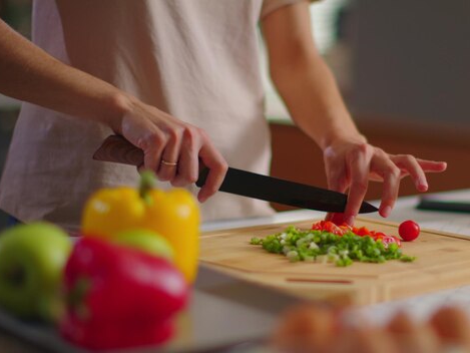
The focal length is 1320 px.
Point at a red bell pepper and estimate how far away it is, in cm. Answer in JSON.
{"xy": [119, 296], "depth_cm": 95.0}
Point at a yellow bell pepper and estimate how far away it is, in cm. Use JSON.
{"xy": [148, 217], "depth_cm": 108.0}
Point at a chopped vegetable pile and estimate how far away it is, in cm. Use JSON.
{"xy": [334, 245], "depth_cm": 137.6}
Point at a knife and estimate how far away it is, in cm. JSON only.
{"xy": [242, 182], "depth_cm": 146.0}
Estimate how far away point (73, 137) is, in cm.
163.9
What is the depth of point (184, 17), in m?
1.668
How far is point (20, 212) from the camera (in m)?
1.671
